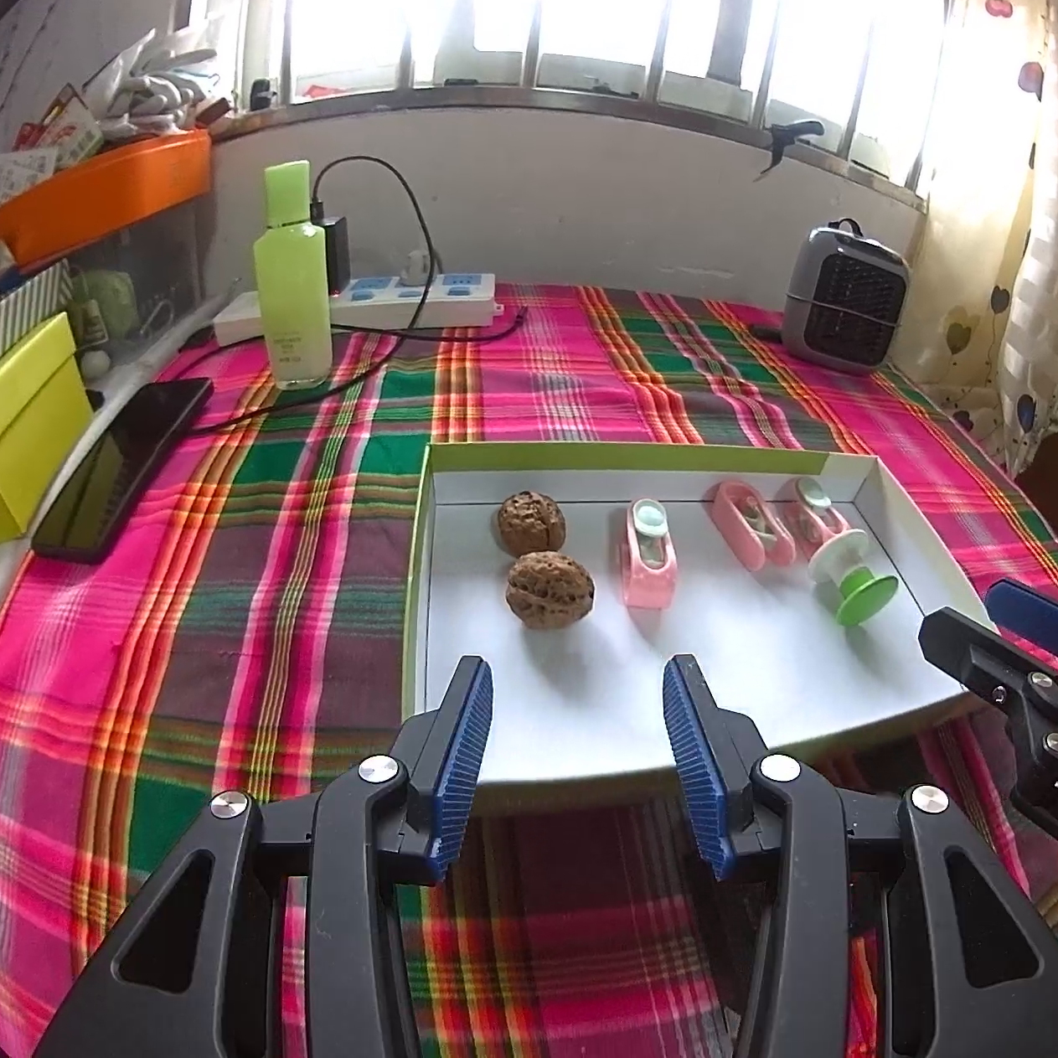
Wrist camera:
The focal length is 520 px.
**Question:** In a nearest-first ordering of the power strip and the walnut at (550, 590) by distance from the camera, would placing the walnut second be correct or wrong? Format: JSON
**Answer:** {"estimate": "wrong"}

**Question:** If the walnut gets picked up only if it is not farther from the camera than the power strip, does the walnut get picked up? Format: JSON
**Answer:** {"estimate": "yes"}

